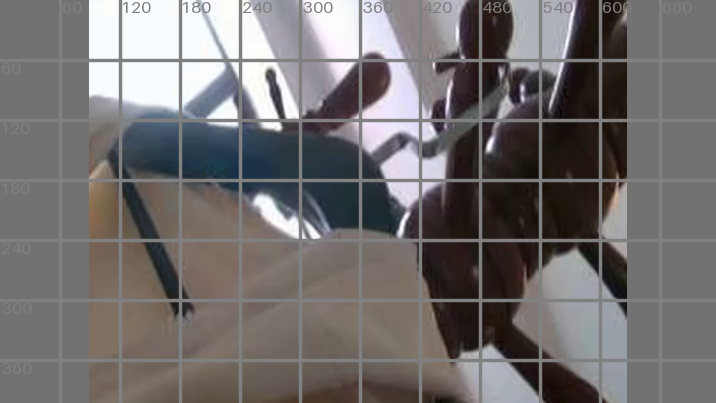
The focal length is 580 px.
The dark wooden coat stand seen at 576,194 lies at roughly 0.43 m from the camera.
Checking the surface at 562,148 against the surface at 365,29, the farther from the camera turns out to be the surface at 365,29.
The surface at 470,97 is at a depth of 0.35 m.
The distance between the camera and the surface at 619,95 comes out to 0.45 m.
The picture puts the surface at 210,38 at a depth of 4.45 m.
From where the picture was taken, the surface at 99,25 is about 3.97 m away.
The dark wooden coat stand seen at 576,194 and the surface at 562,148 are 0.03 m apart.
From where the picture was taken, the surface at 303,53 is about 3.47 m away.
